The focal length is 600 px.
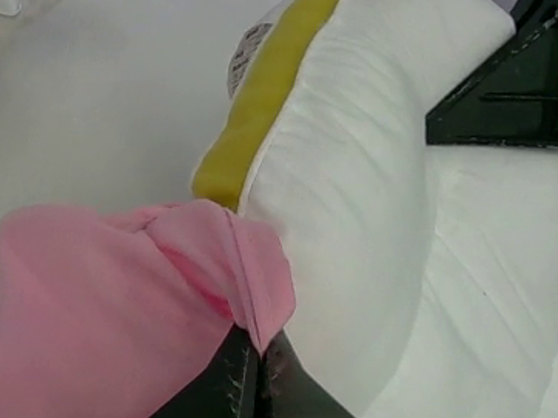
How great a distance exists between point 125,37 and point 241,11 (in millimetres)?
149

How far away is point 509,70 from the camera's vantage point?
0.997ft

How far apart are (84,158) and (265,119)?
0.304 meters

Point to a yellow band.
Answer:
(267, 80)

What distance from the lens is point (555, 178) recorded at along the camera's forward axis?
33.7 cm

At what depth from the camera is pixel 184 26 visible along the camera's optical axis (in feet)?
2.068

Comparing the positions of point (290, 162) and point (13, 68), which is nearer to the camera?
point (290, 162)

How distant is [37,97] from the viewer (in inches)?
20.09

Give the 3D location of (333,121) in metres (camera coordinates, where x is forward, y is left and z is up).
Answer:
(0.240, -0.021, 0.034)

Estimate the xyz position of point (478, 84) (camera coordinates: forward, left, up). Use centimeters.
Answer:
(30.5, -9.8, 6.1)

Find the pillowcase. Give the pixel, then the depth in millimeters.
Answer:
[137, 327], 173 millimeters

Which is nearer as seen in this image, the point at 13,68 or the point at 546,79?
the point at 546,79

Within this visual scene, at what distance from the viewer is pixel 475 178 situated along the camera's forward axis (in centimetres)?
31.5

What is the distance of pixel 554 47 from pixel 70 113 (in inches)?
14.89

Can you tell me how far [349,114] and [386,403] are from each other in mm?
115

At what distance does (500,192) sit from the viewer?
318 mm

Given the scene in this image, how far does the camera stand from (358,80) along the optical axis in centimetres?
25.8

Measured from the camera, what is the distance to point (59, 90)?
0.524 meters

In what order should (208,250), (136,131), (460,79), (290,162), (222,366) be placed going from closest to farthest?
1. (222,366)
2. (208,250)
3. (290,162)
4. (460,79)
5. (136,131)
